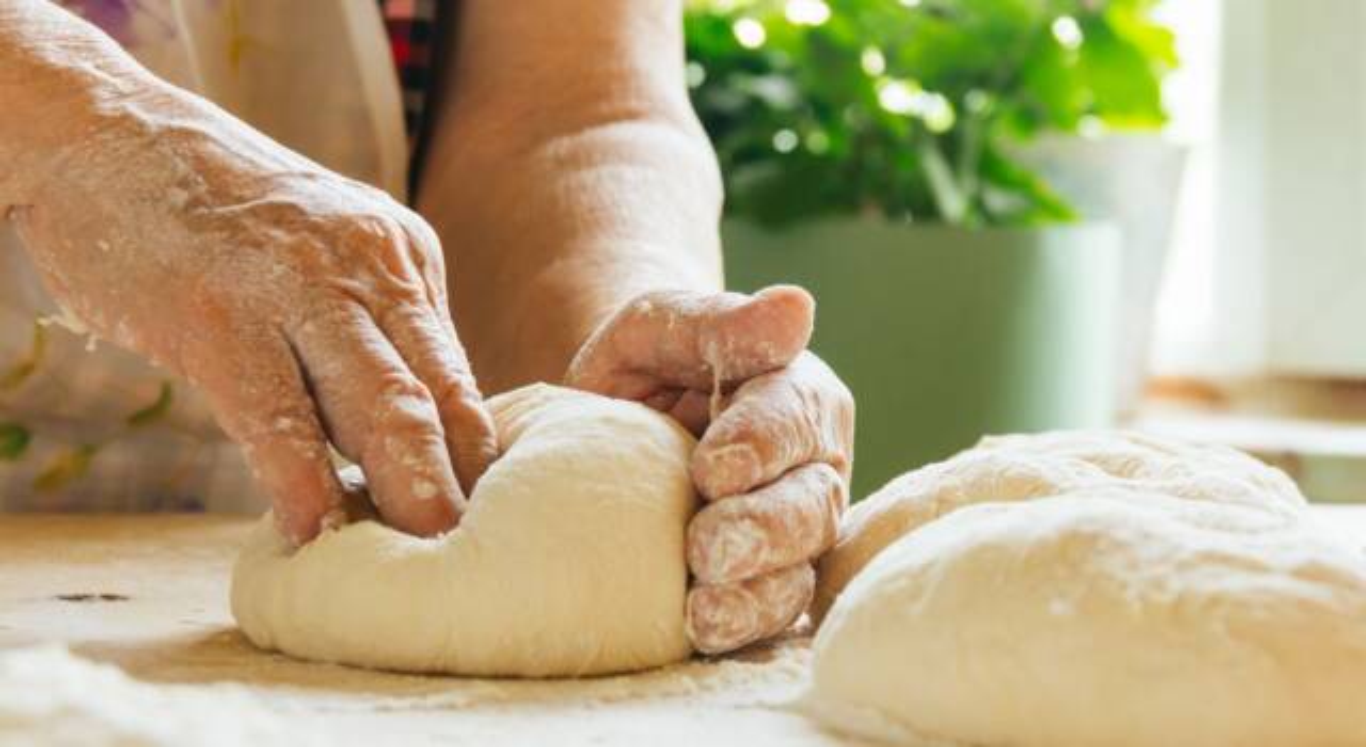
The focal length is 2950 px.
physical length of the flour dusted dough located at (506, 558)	0.142 metres.
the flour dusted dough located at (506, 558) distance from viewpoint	0.890 metres.
